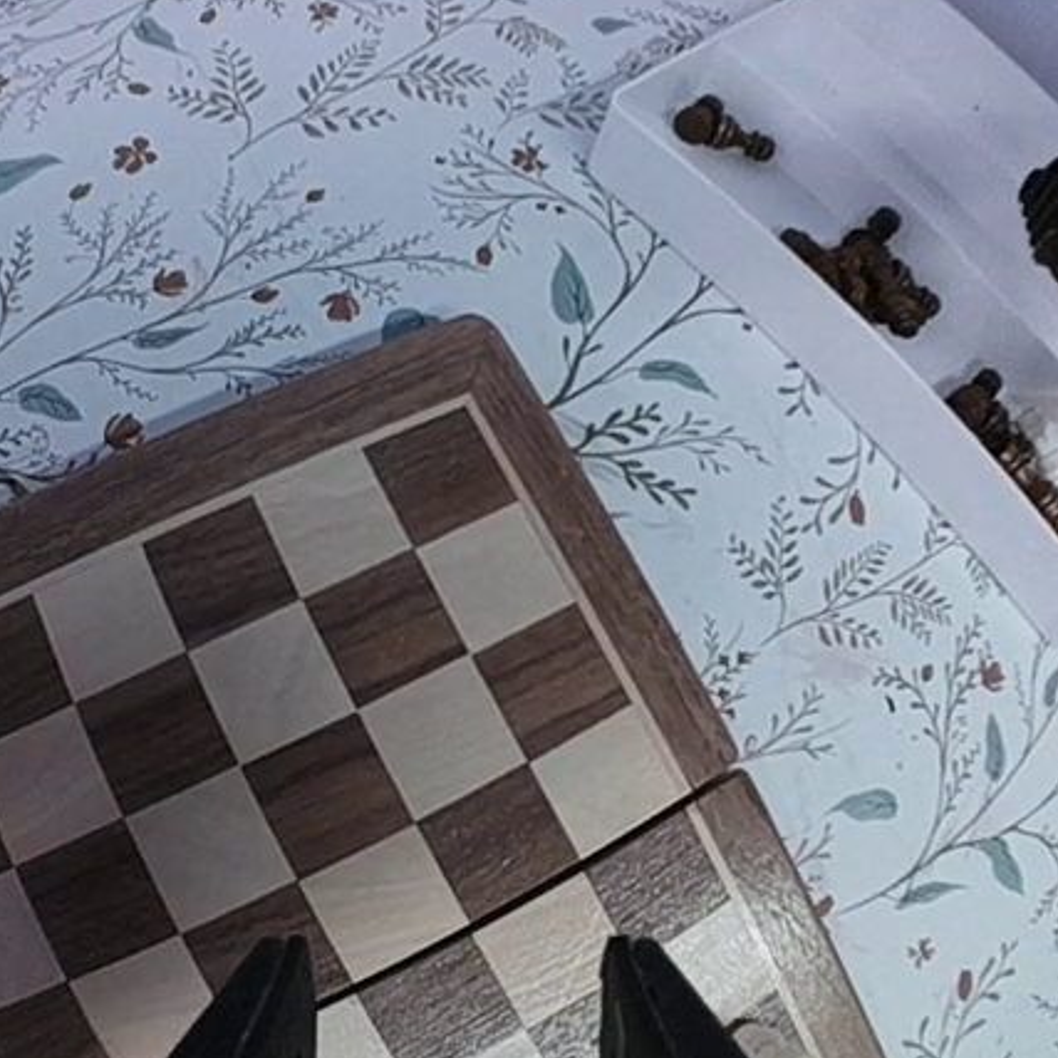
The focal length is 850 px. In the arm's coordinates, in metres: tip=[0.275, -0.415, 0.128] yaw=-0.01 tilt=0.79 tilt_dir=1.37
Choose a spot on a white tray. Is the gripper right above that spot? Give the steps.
White tray: pixel (890, 102)
Where the gripper would land: (385, 903)
Error right in the picture ~ 0.224 m
Error up in the picture ~ 0.319 m
Picture right, in the arm's axes = (cos(yaw), sin(yaw)) = (cos(-0.01), sin(-0.01)) = (1.000, -0.010)
Picture up, in the arm's axes = (-sin(yaw), cos(yaw)) = (0.010, 1.000)
Move = error right * picture right + error up * picture up = 0.224 * (1.000, -0.010) + 0.319 * (0.010, 1.000) = (0.227, 0.317) m
New position = tip + move = (0.275, -0.415) + (0.227, 0.317) = (0.502, -0.098) m
Length of the move = sqrt(0.227**2 + 0.317**2) = 0.390 m
Lined up (within 0.02 m)? 0.390 >= 0.02, so no
